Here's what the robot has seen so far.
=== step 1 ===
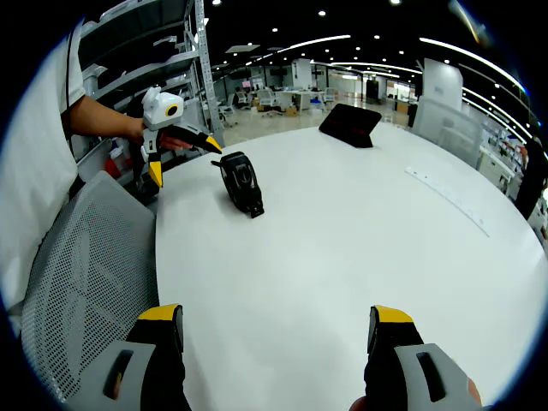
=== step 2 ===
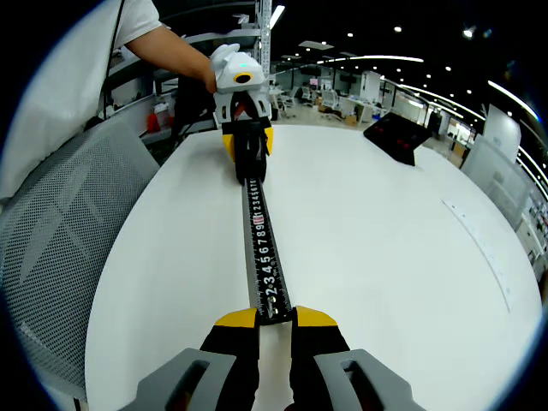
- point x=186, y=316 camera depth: 12.2 cm.
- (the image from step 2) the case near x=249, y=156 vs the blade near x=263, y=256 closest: The blade.
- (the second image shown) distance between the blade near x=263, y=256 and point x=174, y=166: 30.3 cm.
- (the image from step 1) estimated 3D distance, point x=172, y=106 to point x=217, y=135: 83.6 cm.
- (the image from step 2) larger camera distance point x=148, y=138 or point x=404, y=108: Point x=404, y=108.
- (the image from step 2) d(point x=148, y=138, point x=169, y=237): 118.8 cm.
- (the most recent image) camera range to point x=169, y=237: 18.6 cm.
